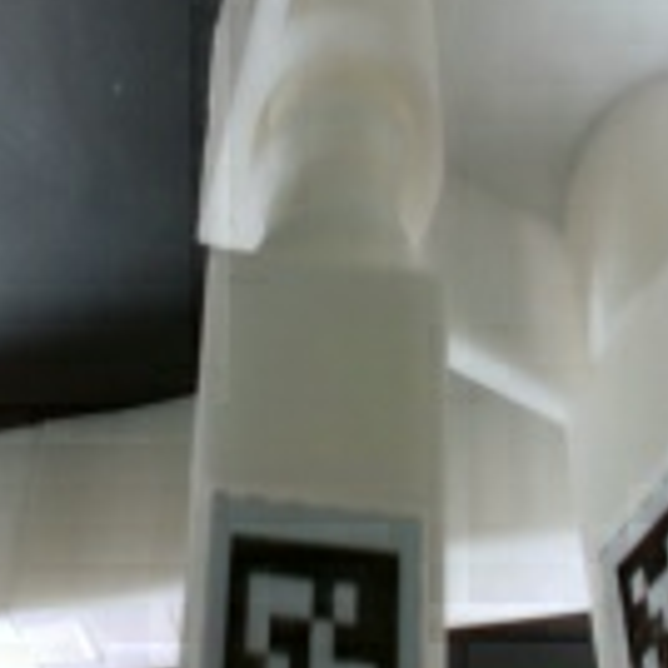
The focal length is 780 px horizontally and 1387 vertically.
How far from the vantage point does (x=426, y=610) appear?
0.295 ft

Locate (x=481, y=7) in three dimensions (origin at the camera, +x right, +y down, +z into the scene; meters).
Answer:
(0.026, -0.032, 0.138)

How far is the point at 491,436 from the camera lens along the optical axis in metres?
0.170

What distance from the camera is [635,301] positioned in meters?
0.133

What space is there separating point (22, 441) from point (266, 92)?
111 millimetres

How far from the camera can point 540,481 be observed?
0.165m

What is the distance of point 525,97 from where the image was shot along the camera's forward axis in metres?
0.146

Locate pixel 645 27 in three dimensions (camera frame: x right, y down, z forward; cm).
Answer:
(5.4, -3.0, 14.0)

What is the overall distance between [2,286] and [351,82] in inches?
3.98

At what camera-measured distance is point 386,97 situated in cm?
11.0

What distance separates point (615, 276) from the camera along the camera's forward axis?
0.452ft

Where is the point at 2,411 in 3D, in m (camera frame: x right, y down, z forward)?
(-0.082, 0.011, 0.192)

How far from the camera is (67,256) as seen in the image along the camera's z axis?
0.170 meters

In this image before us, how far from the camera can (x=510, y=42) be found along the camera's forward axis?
141 millimetres

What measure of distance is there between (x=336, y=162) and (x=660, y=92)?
0.227 ft

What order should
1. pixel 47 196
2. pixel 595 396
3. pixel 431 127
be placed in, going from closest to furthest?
pixel 431 127 < pixel 595 396 < pixel 47 196

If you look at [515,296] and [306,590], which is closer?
[306,590]

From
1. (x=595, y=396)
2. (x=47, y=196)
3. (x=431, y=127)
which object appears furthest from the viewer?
(x=47, y=196)

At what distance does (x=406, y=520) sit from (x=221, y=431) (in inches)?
0.89

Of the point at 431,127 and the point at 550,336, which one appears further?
the point at 550,336

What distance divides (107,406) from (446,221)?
3.60 inches

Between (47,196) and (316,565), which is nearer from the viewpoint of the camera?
(316,565)

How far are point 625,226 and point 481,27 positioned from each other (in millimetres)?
32
